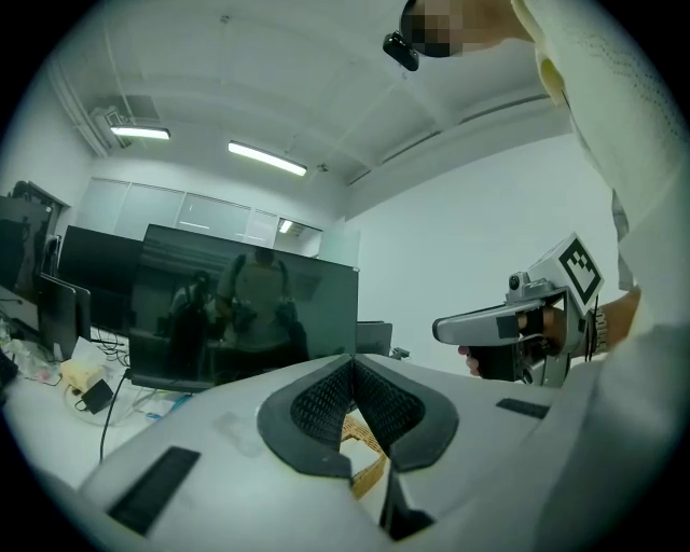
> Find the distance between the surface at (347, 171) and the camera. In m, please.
around 3.12 m
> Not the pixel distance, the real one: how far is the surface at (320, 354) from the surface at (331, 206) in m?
around 3.26 m
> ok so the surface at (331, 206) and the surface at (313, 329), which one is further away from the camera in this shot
the surface at (331, 206)
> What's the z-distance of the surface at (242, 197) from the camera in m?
around 2.30 m
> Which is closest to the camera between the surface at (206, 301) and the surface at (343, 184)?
the surface at (206, 301)
